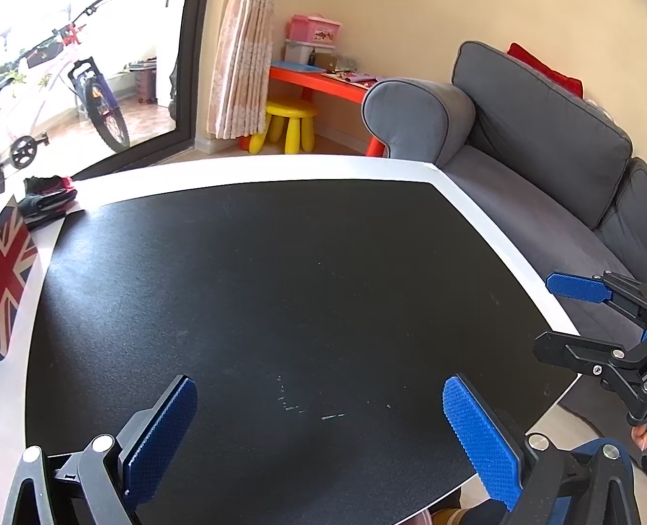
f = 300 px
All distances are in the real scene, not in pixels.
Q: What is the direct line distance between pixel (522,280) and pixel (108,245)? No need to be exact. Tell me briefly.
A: Best guess: 0.59 meters.
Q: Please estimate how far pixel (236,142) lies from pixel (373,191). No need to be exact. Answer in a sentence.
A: My estimate is 1.18 meters.
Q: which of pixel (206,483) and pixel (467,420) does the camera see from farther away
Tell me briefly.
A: Probably pixel (206,483).
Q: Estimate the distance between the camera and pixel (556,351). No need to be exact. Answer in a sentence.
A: The camera is 0.11 meters from pixel (556,351).
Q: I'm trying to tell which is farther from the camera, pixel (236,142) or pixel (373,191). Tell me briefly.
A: Pixel (236,142), I'd say.
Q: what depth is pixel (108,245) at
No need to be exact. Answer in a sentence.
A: It's roughly 0.29 meters from the lens.
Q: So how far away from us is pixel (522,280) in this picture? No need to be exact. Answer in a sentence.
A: The depth is 0.41 meters.
